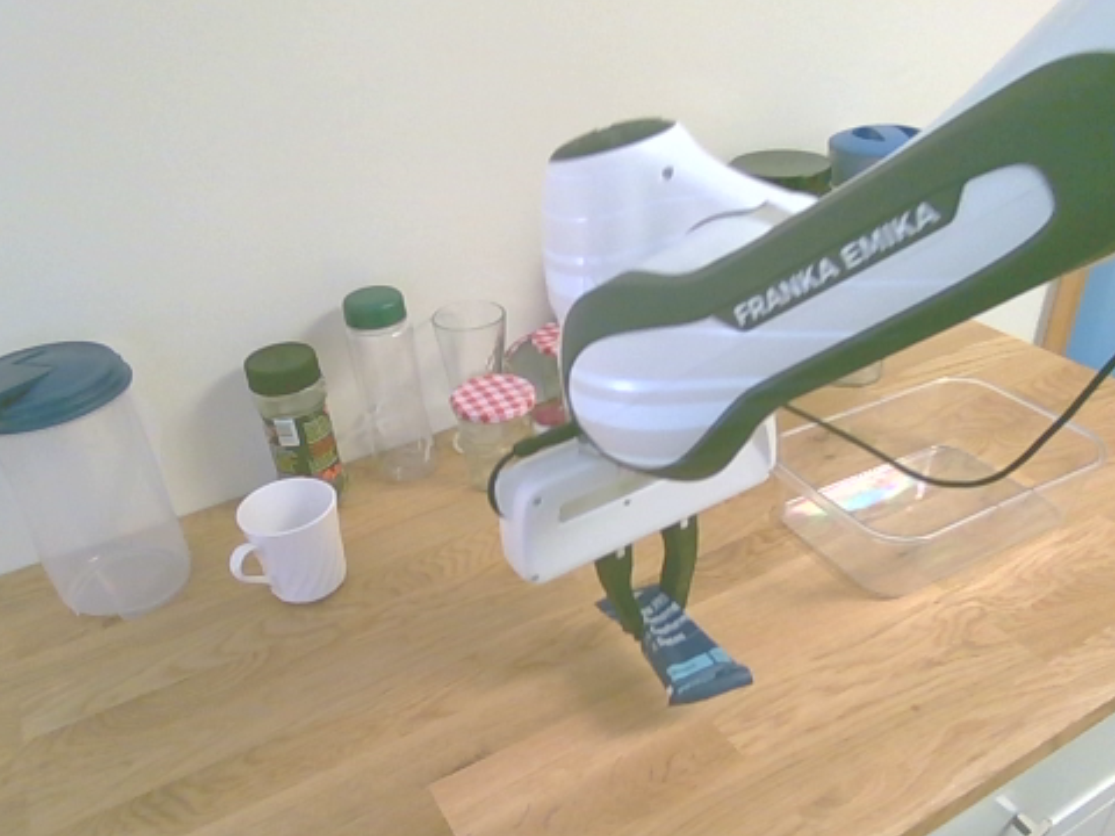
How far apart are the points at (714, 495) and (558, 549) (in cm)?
12.0
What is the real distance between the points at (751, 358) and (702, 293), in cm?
3.3
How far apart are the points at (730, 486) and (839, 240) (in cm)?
31.1
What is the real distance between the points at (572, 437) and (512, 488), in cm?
4.8
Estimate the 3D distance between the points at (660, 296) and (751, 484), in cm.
27.8
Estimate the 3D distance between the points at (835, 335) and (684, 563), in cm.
32.4
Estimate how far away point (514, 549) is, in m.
0.58
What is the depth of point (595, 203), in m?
0.47
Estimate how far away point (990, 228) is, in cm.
30.1
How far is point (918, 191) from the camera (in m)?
0.31
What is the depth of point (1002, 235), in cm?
30.0
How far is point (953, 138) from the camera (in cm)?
29.7
